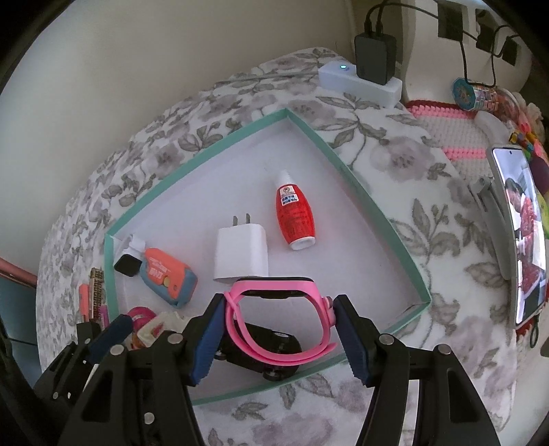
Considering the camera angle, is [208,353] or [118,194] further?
[118,194]

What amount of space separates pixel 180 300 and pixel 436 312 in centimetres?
21.9

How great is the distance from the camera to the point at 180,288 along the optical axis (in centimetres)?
16.8

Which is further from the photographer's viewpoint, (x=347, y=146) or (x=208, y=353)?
(x=347, y=146)

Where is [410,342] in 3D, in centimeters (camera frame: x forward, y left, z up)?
(12.7, -10.3, -7.8)

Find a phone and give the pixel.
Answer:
(522, 233)

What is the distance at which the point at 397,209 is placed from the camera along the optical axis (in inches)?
6.43

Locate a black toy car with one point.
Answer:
(261, 347)

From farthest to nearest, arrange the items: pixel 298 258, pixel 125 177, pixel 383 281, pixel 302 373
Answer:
pixel 125 177 > pixel 298 258 > pixel 383 281 > pixel 302 373

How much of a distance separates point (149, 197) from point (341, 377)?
27.8 cm

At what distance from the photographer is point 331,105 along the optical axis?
0.225 m

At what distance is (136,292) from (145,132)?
0.356 m

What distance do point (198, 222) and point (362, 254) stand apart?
0.165 m

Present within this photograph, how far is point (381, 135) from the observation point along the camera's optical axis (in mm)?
193

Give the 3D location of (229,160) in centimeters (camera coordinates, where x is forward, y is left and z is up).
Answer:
(22.9, 5.7, 9.4)

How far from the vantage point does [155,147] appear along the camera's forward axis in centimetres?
30.7

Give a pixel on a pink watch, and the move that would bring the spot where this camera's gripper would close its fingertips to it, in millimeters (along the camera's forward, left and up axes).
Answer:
(278,321), offset (30, 1, -27)

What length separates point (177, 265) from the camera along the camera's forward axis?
180mm

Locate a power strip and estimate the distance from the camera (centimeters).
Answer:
(360, 82), 19.7 centimeters

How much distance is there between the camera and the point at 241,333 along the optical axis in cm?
11.4

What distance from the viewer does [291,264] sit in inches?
6.77
